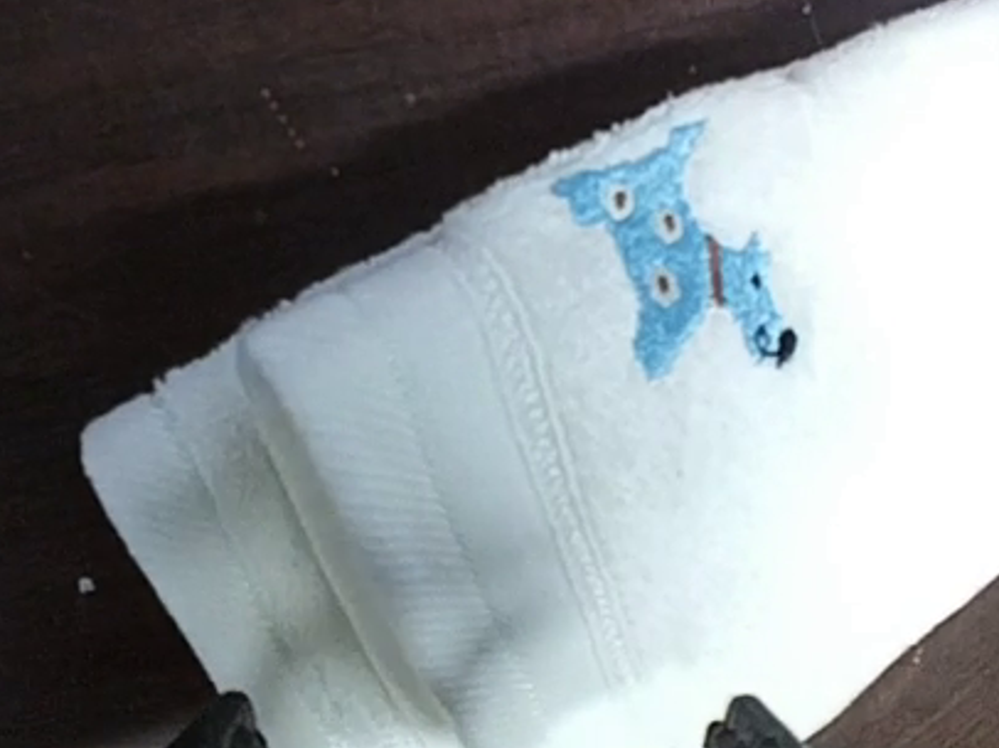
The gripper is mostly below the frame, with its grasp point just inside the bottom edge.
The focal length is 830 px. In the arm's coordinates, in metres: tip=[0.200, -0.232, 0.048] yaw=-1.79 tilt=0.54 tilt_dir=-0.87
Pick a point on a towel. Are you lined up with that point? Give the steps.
Towel: at (712, 404)
Spot straight below the gripper: (453, 696)
Offset right in the image: about 0.041 m
Offset up in the image: about 0.040 m
Image right, in the arm's axes = (cos(yaw), sin(yaw)) = (cos(-1.79), sin(-1.79)) = (-0.217, -0.976)
Image up, in the arm's axes = (-sin(yaw), cos(yaw)) = (0.976, -0.217)
Move = offset right * image right + offset up * image up = 0.041 * (-0.217, -0.976) + 0.040 * (0.976, -0.217) = (0.030, -0.049) m
Goal = tip + move = (0.200, -0.232) + (0.030, -0.049) = (0.230, -0.281) m
Distance to move = sqrt(0.030^2 + (-0.049)^2) = 0.057 m
Lined up (within 0.02 m)? 0.057 >= 0.02, so no
